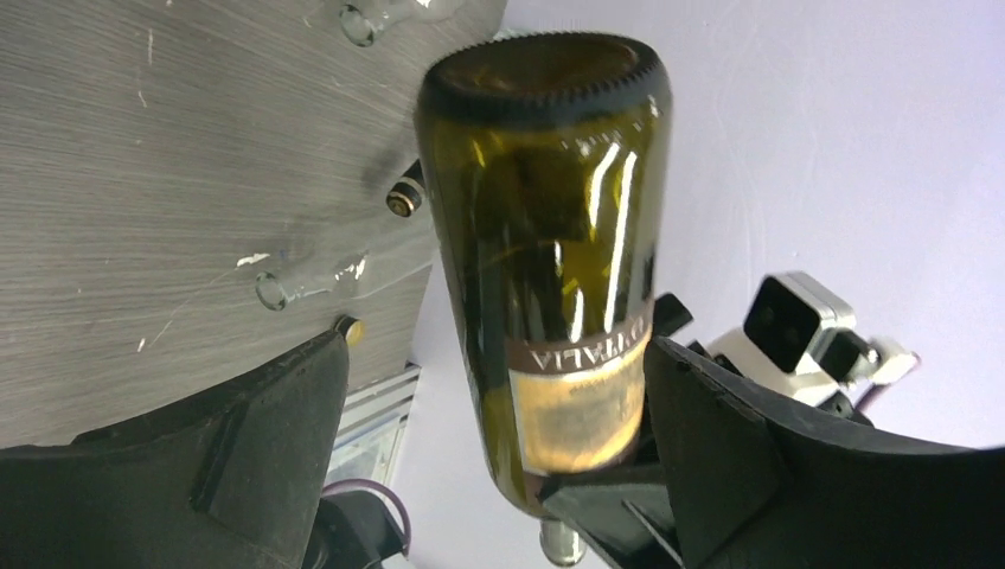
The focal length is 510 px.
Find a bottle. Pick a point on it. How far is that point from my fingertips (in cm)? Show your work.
Where the fingertips would meet: pixel (493, 349), depth ~ 14.9 cm
Bottle: pixel (542, 112), depth ~ 12.1 cm
Ahead = object depth - fingertip depth = 12.1 - 14.9 = -2.8 cm
Right of the fingertips ~ 1.2 cm
Down from the fingertips ~ -5.9 cm
Total distance = sqrt(ahead**2 + right**2 + down**2) = sqrt((-2.8)**2 + 1.2**2 + (-5.9)**2) = 6.6 cm
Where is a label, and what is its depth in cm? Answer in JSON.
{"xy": [577, 379], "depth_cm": 17.1}
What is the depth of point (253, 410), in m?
0.094
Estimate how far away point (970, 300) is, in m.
0.488
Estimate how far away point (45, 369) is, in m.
0.265
